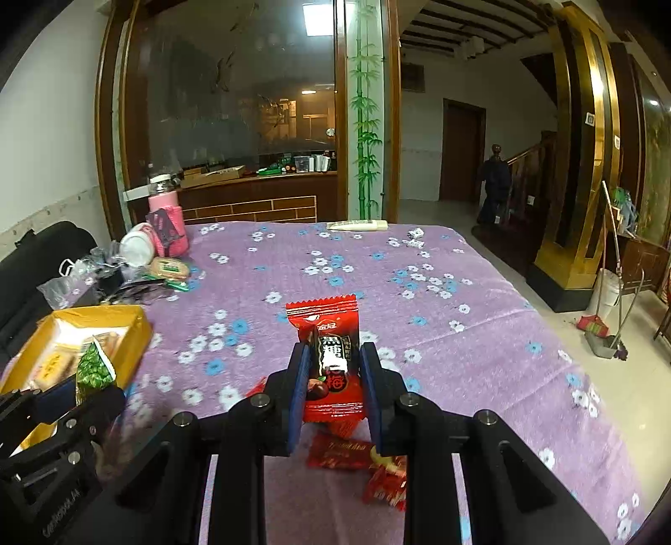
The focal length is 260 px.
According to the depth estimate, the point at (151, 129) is 105 centimeters from the camera.
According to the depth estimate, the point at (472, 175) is 396 centimeters from the camera.
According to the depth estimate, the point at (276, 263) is 45 centimeters from the camera.
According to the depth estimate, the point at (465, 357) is 25 centimeters from the camera.
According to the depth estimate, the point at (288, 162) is 118 centimeters from the camera.
